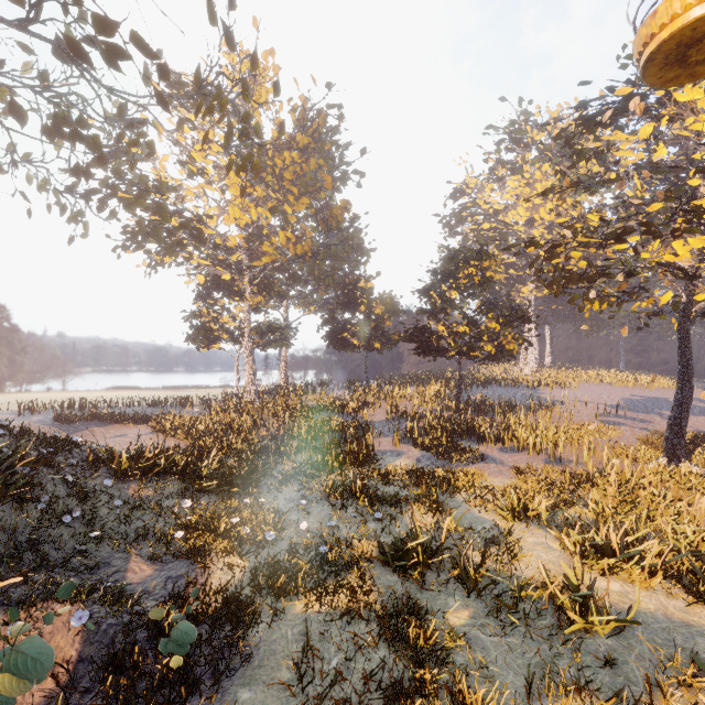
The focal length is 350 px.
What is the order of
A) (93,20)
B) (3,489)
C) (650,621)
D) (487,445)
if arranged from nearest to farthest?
(650,621) < (3,489) < (93,20) < (487,445)

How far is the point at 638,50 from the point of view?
598 centimetres

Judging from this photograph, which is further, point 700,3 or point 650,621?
point 650,621

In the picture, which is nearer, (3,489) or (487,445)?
(3,489)

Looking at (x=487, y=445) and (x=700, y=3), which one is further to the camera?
(x=487, y=445)

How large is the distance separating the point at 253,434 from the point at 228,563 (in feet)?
42.3

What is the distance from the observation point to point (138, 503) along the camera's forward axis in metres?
10.6

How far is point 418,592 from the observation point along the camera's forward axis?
7.83 metres

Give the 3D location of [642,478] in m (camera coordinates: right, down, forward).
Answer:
(11.58, 5.03, 14.06)

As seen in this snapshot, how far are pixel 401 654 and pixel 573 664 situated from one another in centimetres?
283

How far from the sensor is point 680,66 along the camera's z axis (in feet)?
19.7

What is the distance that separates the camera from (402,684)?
5418mm

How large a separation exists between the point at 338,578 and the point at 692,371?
58.3 feet

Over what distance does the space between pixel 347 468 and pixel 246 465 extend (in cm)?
444

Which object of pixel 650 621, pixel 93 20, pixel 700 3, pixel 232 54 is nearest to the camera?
pixel 700 3

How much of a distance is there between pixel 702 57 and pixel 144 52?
13520mm

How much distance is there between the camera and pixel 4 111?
16.5m

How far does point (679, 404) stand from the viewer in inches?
623

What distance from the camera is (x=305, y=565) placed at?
8.21 metres

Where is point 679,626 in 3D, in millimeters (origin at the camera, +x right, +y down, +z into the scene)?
(6214, 5208, 6707)

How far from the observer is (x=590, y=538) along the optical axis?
8.88 meters

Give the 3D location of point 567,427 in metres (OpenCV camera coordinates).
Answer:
(13.10, 4.59, 21.44)

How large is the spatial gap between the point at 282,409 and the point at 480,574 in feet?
75.5
